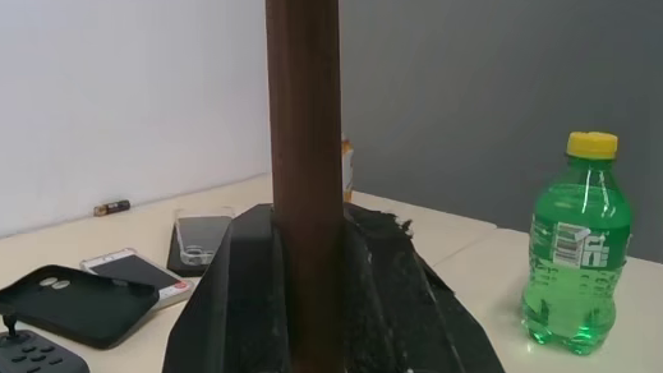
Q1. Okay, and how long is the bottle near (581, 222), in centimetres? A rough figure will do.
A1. Estimated 16cm.

